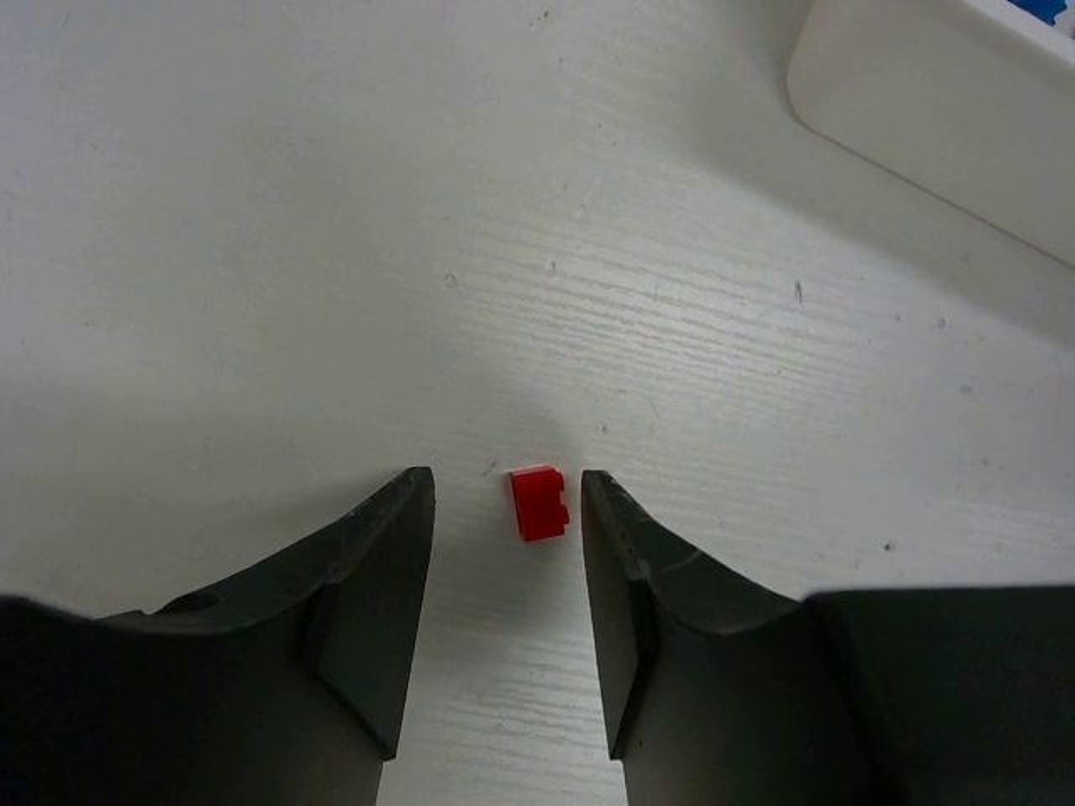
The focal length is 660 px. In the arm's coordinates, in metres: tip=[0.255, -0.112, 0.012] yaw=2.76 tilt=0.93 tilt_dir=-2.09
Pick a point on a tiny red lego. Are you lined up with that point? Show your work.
Tiny red lego: at (543, 516)
Spot straight below the gripper: (513, 482)
Gap right in the picture: about 0.007 m
Gap up in the picture: about -0.008 m
Picture right, in the arm's axes = (cos(yaw), sin(yaw)) = (cos(2.76), sin(2.76)) = (-0.928, 0.372)
Picture up, in the arm's axes = (-sin(yaw), cos(yaw)) = (-0.372, -0.928)
Move = gap right * picture right + gap up * picture up = 0.007 * (-0.928, 0.372) + (-0.008) * (-0.372, -0.928) = (-0.004, 0.010) m
Goal = tip + move = (0.255, -0.112) + (-0.004, 0.010) = (0.251, -0.102) m
Length of the move = sqrt((-0.004)^2 + 0.010^2) = 0.011 m
Lined up (within 0.02 m)? 0.011 < 0.02, so yes
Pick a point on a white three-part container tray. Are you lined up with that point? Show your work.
White three-part container tray: at (949, 91)
Spot straight below the gripper: (513, 482)
Gap right in the picture: about 0.086 m
Gap up in the picture: about 0.081 m
Picture right, in the arm's axes = (cos(yaw), sin(yaw)) = (cos(2.76), sin(2.76)) = (-0.928, 0.372)
Picture up, in the arm's axes = (-sin(yaw), cos(yaw)) = (-0.372, -0.928)
Move = gap right * picture right + gap up * picture up = 0.086 * (-0.928, 0.372) + 0.081 * (-0.372, -0.928) = (-0.110, -0.043) m
Goal = tip + move = (0.255, -0.112) + (-0.110, -0.043) = (0.145, -0.155) m
Length of the move = sqrt((-0.110)^2 + (-0.043)^2) = 0.118 m
Lined up (within 0.02 m)? 0.118 >= 0.02, so no
